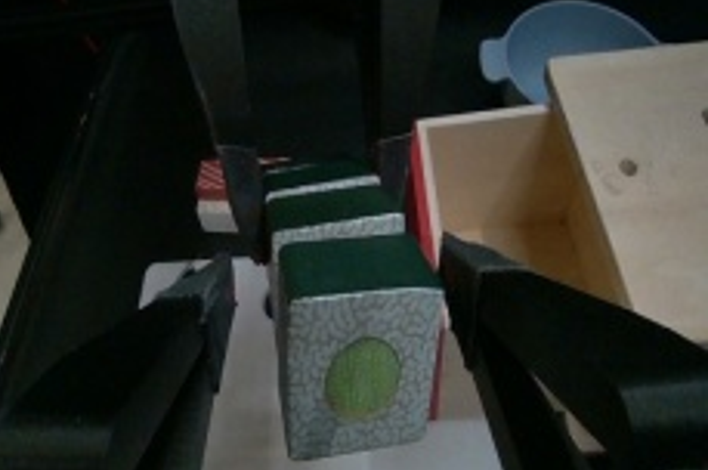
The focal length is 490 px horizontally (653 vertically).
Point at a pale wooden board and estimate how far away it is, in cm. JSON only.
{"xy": [647, 109], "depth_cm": 27.6}
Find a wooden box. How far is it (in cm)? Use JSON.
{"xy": [601, 193], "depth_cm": 25.3}
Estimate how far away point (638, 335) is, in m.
0.09
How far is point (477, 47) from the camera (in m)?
0.48
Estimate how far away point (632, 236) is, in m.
0.24
